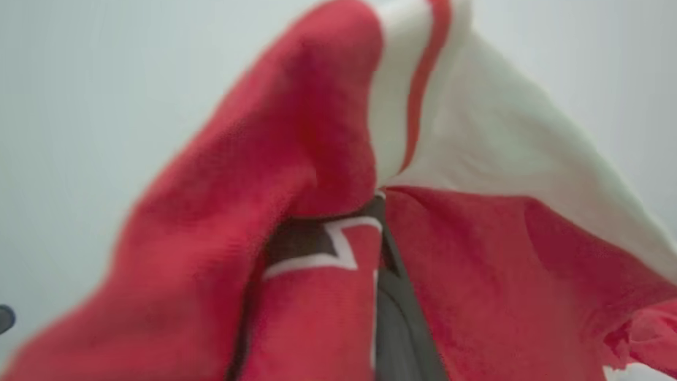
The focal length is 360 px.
Could you work out the distance between the spot at column 144, row 158 and the spot at column 74, row 262? Give it in cm.
27.5
Could you work out the distance between the spot at column 44, row 278 and the spot at column 667, row 197? Give it in cm.
111.5
Could you work out the distance between the spot at column 25, row 301 and the spot at column 40, row 235? Give it in cm.
17.4
What's the z-distance of the spot at column 40, row 235 from the camera? Give it in cm.
69.1
Guess how far the spot at column 74, row 262 is from the lens. Give it in cm.
69.6
I wonder if the spot at column 544, row 40 is further away from the camera than the spot at column 25, row 301.
no
How far away from the viewer does the spot at column 667, row 197 sit? Give it in cm.
49.1
